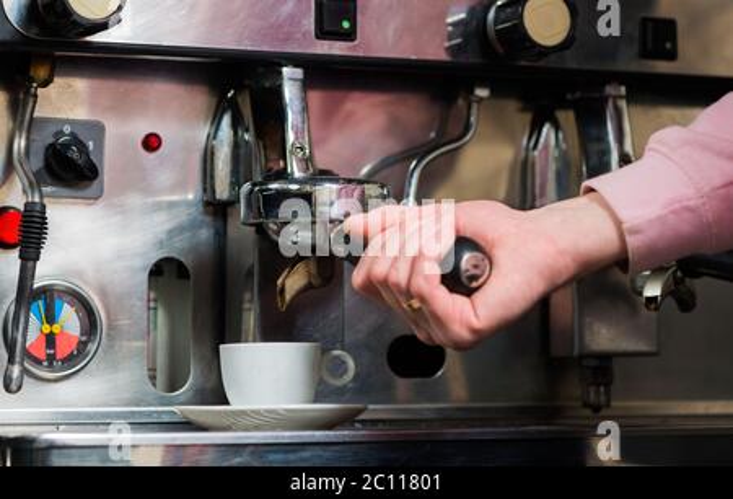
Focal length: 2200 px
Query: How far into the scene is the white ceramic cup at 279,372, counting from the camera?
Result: ~4.5 feet
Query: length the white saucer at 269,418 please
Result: ~0.4 feet
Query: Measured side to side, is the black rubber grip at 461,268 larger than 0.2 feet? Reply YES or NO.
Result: NO
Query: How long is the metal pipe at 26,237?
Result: ~0.6 feet
